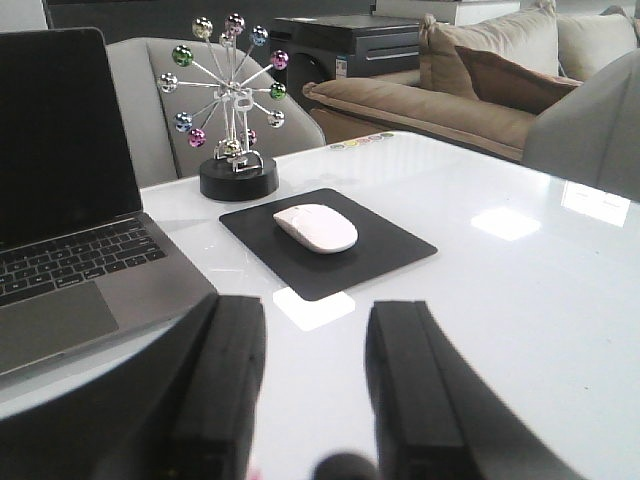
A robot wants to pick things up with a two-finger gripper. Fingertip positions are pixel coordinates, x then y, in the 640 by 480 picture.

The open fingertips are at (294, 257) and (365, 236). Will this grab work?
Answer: Yes

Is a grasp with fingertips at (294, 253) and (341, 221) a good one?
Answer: Yes

